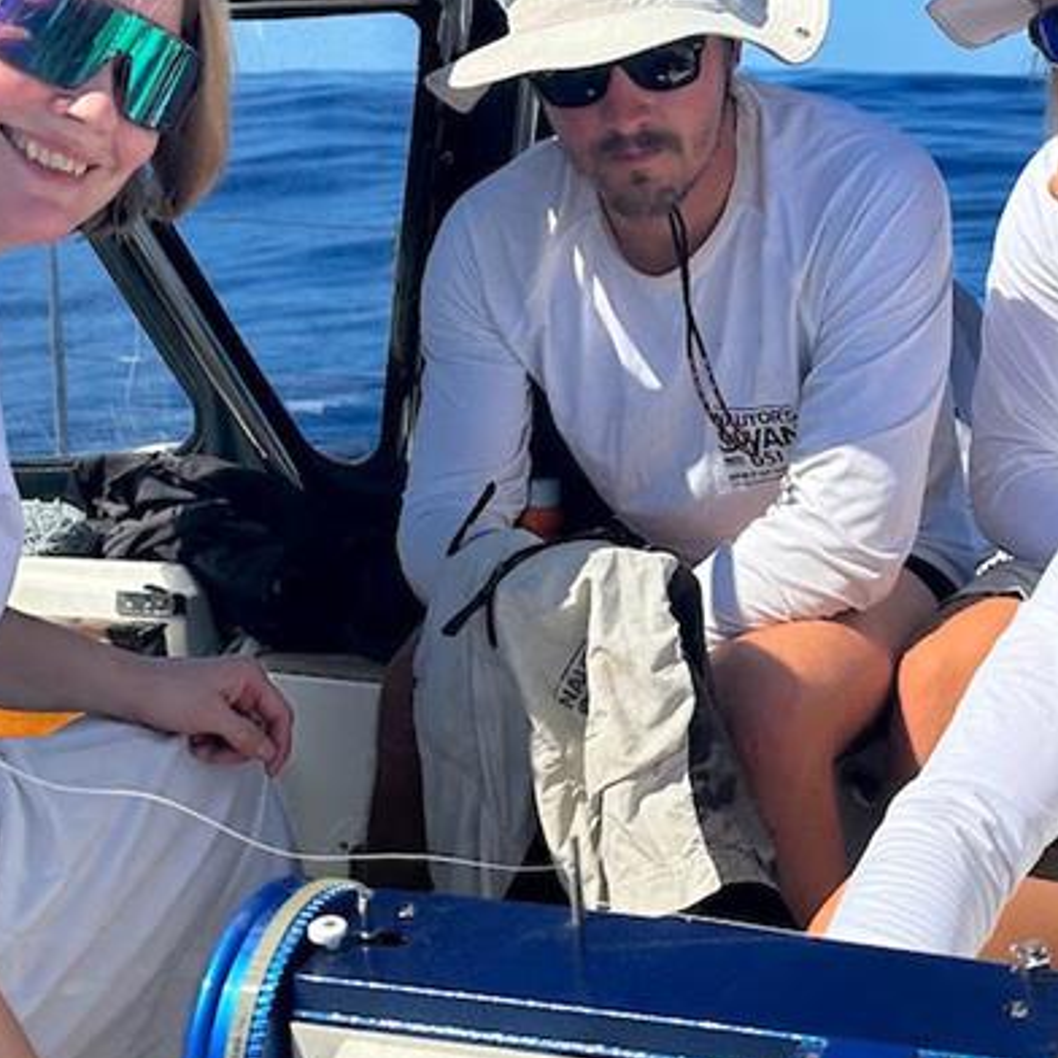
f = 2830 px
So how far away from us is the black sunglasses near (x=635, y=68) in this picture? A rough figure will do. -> 2.1 metres.
